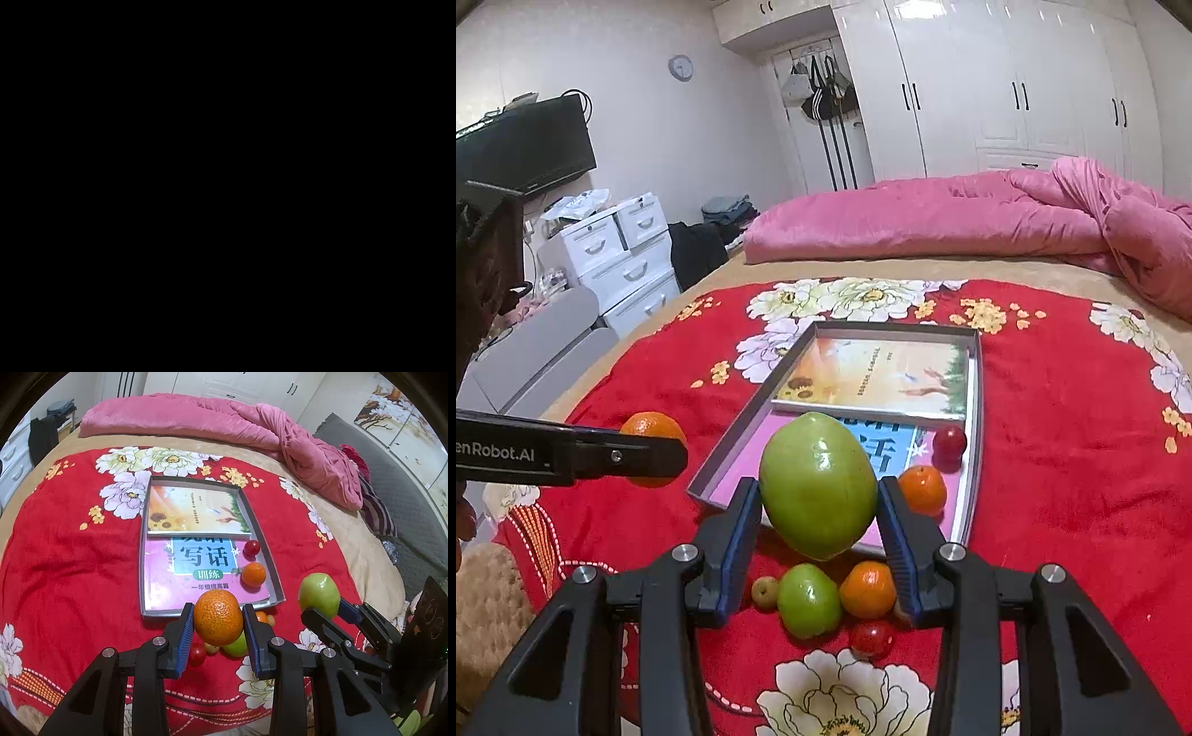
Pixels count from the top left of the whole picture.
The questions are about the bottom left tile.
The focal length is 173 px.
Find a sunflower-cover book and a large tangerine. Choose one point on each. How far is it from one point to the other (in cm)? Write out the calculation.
Sunflower-cover book: pixel (193, 511), depth ≈ 33.6 cm
Large tangerine: pixel (218, 618), depth ≈ 9.8 cm
Offset across the image ≈ 14.9 cm
Depth offset = 33.6 - 9.8 = 23.8 cm
Total distance = √(offset across the image² + depth offset²) = √(14.9² + 23.8²) = 28.1 cm
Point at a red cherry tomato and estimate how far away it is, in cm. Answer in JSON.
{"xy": [252, 547], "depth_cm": 31.8}
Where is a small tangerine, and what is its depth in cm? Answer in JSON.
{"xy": [254, 574], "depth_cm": 27.7}
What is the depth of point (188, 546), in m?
0.298
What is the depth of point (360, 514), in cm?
85.9
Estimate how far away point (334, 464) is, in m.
0.644
